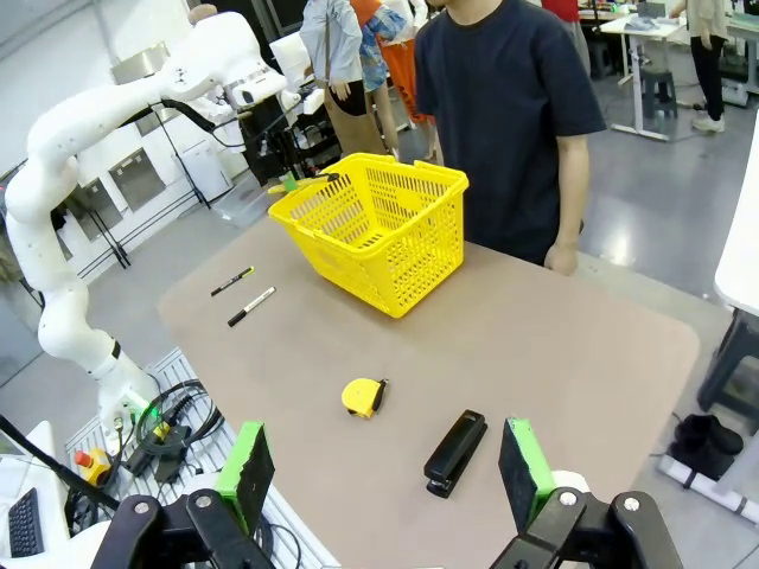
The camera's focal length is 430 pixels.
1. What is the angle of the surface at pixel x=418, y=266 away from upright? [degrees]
Roughly 9°.
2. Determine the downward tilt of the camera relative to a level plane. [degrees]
Roughly 38°.
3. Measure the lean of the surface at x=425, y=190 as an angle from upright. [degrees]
Roughly 7°.
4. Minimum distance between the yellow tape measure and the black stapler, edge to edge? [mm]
Roughly 136 mm.
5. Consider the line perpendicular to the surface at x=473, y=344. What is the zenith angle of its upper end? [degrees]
Roughly 0°.
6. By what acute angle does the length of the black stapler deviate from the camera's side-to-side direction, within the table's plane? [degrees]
Roughly 55°.
